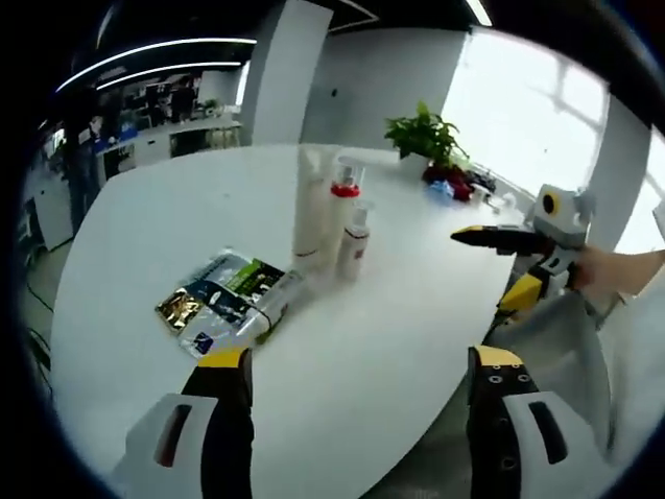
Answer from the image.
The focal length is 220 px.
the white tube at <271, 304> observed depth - 241mm.
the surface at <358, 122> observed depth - 2591mm.
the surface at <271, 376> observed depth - 199mm.
